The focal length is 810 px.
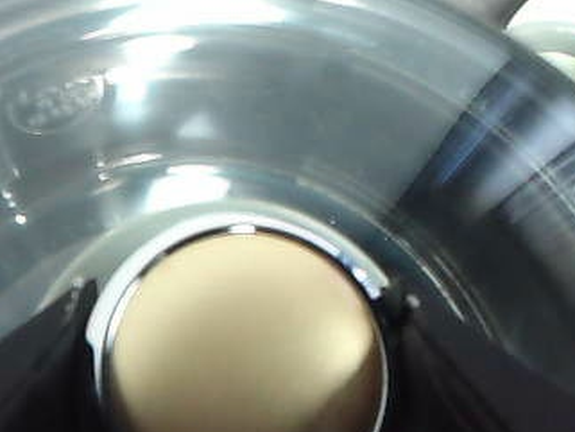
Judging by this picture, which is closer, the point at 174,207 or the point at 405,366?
the point at 405,366

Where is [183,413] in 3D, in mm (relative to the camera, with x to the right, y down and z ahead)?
(-14, 26, 109)

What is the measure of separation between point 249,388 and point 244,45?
116mm

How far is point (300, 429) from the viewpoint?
0.110 meters

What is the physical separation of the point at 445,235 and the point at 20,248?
0.112 m

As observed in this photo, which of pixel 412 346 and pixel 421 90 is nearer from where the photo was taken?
pixel 412 346

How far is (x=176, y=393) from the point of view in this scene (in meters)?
0.110

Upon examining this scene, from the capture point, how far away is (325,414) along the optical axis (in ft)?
0.363

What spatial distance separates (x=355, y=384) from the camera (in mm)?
112

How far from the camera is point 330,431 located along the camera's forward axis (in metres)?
0.110

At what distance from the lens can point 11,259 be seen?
21.4 cm

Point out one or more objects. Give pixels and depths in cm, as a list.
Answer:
- round lid knob (244, 375): 11.1 cm

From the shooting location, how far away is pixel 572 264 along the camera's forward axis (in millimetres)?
207

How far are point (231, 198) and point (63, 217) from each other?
4.5 centimetres

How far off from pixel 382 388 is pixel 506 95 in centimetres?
11.7

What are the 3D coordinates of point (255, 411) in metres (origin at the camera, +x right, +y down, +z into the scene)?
(-0.004, 0.026, 0.110)

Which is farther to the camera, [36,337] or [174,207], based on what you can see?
[174,207]

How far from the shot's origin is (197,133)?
213 mm
